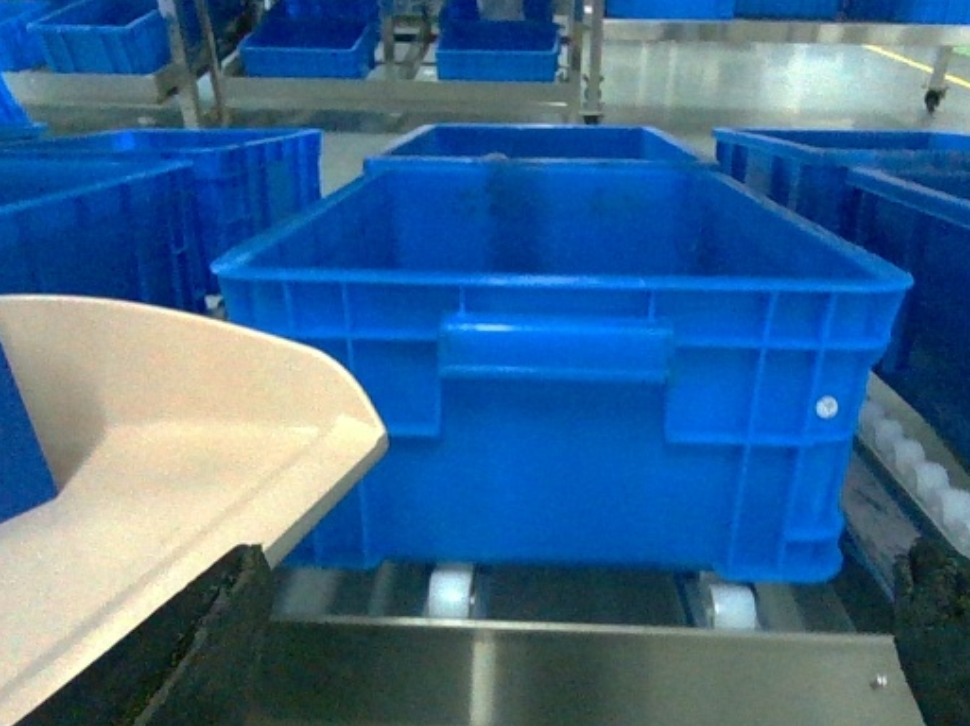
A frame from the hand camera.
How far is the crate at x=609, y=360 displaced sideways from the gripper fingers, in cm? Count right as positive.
3.4
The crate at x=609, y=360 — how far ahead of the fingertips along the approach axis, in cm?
22.4
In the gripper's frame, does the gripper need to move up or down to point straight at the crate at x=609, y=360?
down
